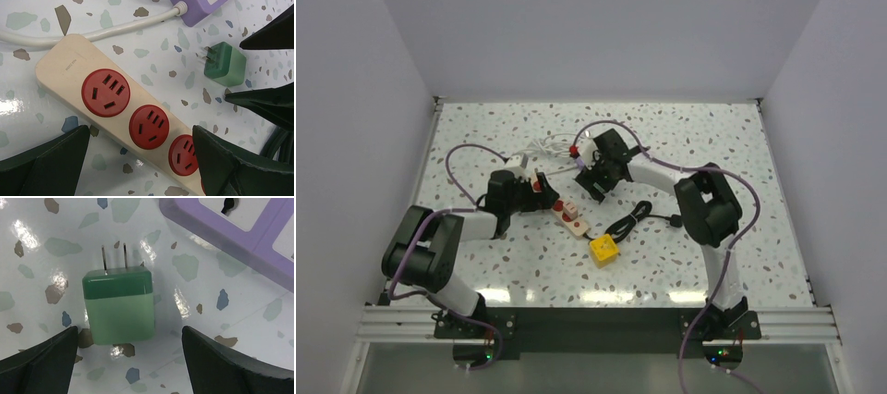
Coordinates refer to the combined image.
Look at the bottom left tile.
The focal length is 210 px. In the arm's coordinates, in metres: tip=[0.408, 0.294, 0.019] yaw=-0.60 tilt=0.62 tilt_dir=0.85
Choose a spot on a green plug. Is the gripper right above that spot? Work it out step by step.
Green plug: at (119, 303)
Spot straight below the gripper: (129, 331)
Error right in the image ≈ -0.007 m
Error up in the image ≈ 0.027 m
Image right, in the arm's axes = (cos(yaw), sin(yaw)) = (cos(-0.60), sin(-0.60)) = (0.825, -0.565)
Image up, in the arm's axes = (-sin(yaw), cos(yaw)) = (0.565, 0.825)
Move = error right × image right + error up × image up = -0.007 × (0.825, -0.565) + 0.027 × (0.565, 0.825) = (0.009, 0.026) m
Target = tip + move = (0.408, 0.294) + (0.009, 0.026) = (0.417, 0.320) m
Length of the move = √(0.009² + 0.026²) = 0.028 m
Lined up (within 0.02 m)? 0.028 ≥ 0.02, so no
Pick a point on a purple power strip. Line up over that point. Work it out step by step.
Purple power strip: at (242, 214)
Spot straight below the gripper: (129, 331)
Error right in the image ≈ 0.057 m
Error up in the image ≈ 0.075 m
Image right, in the arm's axes = (cos(yaw), sin(yaw)) = (cos(-0.60), sin(-0.60)) = (0.825, -0.565)
Image up, in the arm's axes = (-sin(yaw), cos(yaw)) = (0.565, 0.825)
Move = error right × image right + error up × image up = 0.057 × (0.825, -0.565) + 0.075 × (0.565, 0.825) = (0.089, 0.030) m
Target = tip + move = (0.408, 0.294) + (0.089, 0.030) = (0.497, 0.324) m
Length of the move = √(0.089² + 0.030²) = 0.094 m
Lined up before moving (within 0.02 m)? 0.094 ≥ 0.02, so no
